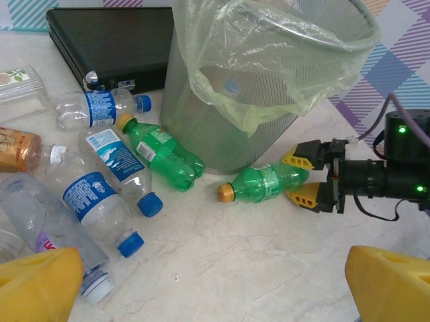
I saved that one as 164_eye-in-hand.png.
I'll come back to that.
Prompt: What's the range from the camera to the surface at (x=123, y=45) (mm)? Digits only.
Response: 490

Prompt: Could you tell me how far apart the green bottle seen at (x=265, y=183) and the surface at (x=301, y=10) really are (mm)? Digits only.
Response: 286

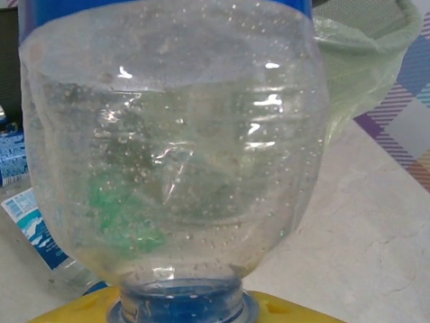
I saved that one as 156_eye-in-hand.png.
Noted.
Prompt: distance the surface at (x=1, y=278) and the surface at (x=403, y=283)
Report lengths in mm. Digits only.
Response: 498

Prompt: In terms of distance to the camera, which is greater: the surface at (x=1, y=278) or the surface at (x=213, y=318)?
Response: surface at (x=1, y=278)

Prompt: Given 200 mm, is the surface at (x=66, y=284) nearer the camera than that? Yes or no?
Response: No.

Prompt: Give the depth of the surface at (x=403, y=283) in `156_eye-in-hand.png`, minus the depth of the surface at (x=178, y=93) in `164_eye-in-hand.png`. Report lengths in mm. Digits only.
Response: 111

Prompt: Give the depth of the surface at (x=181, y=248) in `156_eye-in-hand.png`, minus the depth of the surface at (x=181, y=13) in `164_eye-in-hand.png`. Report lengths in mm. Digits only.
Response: -216

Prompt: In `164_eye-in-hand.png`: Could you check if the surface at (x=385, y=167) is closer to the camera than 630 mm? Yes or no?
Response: Yes.

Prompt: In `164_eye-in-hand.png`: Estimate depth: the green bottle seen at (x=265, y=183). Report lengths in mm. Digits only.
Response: 426

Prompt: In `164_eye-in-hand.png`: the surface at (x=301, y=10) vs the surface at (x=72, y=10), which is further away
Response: surface at (x=72, y=10)

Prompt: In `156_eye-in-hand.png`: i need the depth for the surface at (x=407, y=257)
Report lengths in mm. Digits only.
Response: 531

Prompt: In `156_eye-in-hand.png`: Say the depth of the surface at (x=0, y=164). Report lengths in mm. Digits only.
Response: 347

